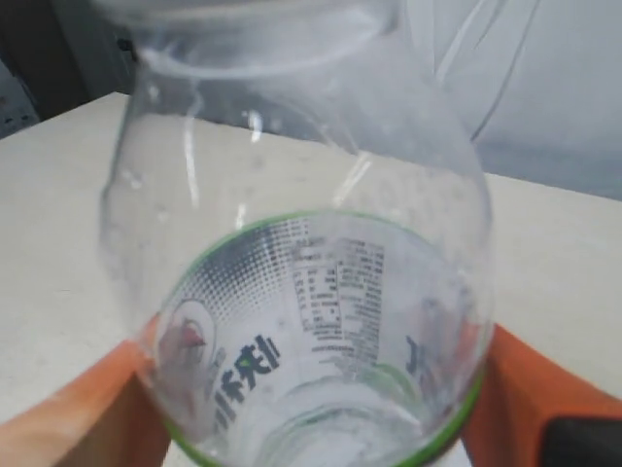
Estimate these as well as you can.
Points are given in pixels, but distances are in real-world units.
How distant is the spot at [73, 392] from the spot at [479, 125]? Reply in plain English. -> Just about 0.541m.
Is the spot at [479, 125] out past 0.23m from the camera? -> Yes.
Estimate, in the real 3D scene, the distance from the spot at [64, 247] to the spot at [516, 431]. Reply in plain English. -> About 0.485m, straight-line.
